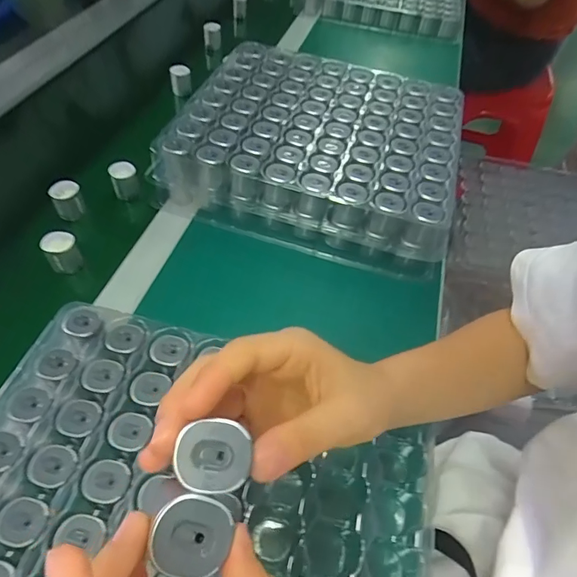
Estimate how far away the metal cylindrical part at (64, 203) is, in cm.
49.9
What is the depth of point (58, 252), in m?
0.436
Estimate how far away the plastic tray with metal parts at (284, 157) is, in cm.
56.1
